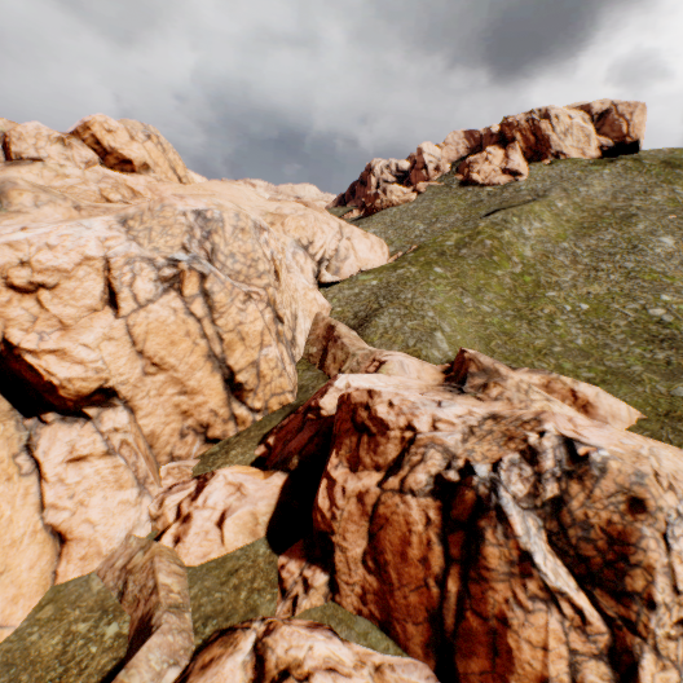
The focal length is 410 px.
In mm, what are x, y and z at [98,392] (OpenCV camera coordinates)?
(-12235, 2522, 21034)

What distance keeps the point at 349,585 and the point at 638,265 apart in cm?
4622

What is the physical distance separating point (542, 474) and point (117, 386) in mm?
20143

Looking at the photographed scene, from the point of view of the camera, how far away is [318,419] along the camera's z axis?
23.8 metres

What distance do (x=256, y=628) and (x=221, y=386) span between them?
47.3ft

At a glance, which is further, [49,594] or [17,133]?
[17,133]

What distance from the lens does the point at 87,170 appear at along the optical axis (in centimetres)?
3710

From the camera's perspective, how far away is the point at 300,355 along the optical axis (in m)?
36.2

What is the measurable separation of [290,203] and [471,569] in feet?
140

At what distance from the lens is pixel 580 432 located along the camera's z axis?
15961 millimetres

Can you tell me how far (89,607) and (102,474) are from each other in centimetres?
560

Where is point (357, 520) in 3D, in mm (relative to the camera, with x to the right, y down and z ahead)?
(638, 7051, 16799)

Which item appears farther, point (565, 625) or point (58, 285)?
point (58, 285)

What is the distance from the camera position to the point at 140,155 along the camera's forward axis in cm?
4338

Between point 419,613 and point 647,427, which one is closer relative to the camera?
point 419,613

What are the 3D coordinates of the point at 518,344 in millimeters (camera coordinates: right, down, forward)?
(15150, 189, 35593)

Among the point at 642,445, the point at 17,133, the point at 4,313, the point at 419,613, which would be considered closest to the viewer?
the point at 419,613

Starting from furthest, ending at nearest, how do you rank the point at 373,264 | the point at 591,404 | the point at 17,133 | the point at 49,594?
the point at 373,264 > the point at 17,133 > the point at 591,404 > the point at 49,594

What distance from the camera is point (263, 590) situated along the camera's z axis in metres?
17.3

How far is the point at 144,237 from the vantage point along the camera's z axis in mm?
24175

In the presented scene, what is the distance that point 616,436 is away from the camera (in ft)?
52.8

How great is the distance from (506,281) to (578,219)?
76.4 feet

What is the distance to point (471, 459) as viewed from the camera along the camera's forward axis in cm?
1594
